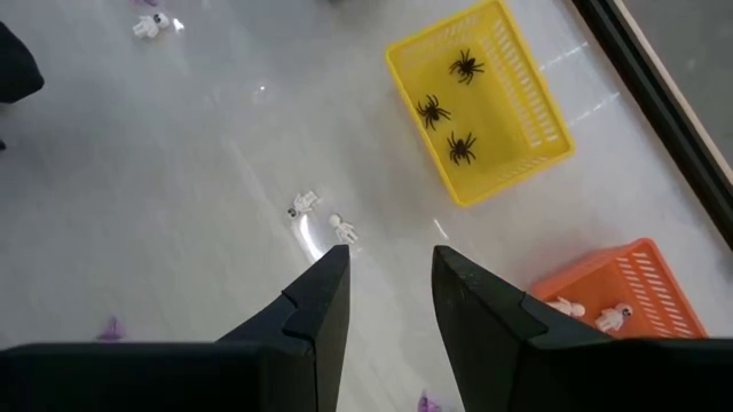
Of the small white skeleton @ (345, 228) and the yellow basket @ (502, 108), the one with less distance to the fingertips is the small white skeleton.
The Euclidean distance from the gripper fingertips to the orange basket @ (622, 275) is three hundred fifty-six millimetres.
